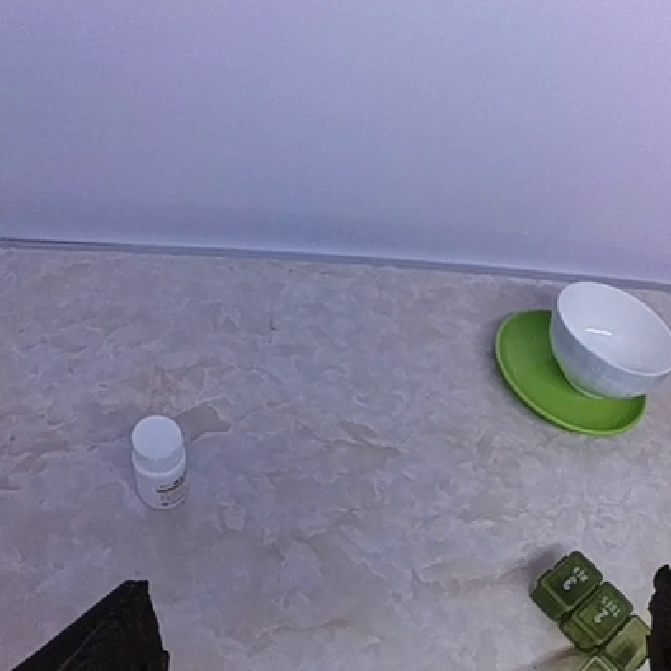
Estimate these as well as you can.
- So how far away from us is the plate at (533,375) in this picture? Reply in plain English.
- The plate at (533,375) appears at a camera distance of 49.6 cm.
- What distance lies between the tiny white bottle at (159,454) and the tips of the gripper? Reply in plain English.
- Right now, the tiny white bottle at (159,454) is 24.1 cm from the gripper tips.
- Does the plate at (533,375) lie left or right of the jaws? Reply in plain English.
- Aligning the TCP with the plate at (533,375) requires a shift to the right.
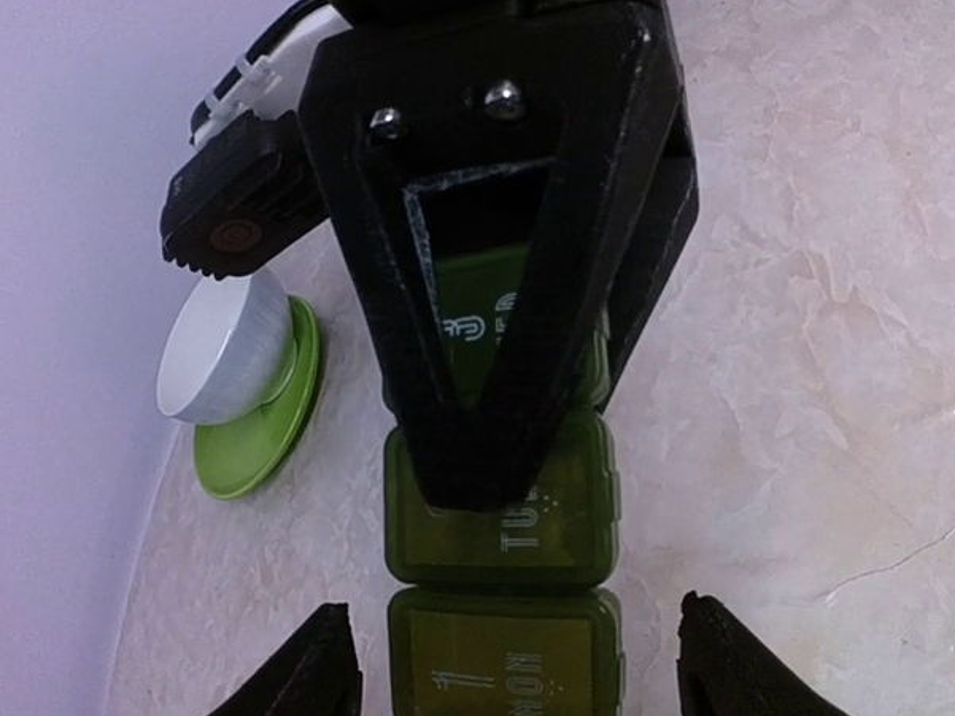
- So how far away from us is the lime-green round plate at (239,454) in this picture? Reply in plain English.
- The lime-green round plate at (239,454) appears at a camera distance of 35.1 cm.
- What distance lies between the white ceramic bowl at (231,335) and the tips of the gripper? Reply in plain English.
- Right now, the white ceramic bowl at (231,335) is 25.8 cm from the gripper tips.
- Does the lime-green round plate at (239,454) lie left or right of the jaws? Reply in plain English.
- Aligning the TCP with the lime-green round plate at (239,454) requires a shift to the left.
